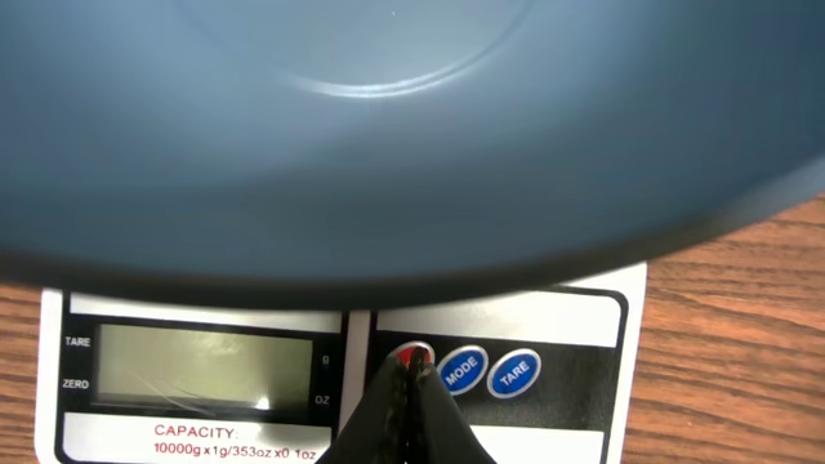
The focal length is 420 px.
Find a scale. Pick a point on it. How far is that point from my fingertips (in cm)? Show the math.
Where the fingertips would meet: at (410, 381), depth ~ 9.5 cm
Scale: at (178, 384), depth ~ 10.4 cm
Ahead = object depth - fingertip depth = 10.4 - 9.5 = 0.9 cm
Right of the fingertips ~ -5.8 cm
Down from the fingertips ~ 0.4 cm
Distance = sqrt(ahead**2 + right**2 + down**2) = sqrt(0.9**2 + (-5.8)**2 + 0.4**2) = 5.9 cm
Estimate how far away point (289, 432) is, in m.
0.11
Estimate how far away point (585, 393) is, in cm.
11.3
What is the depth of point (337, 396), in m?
0.11
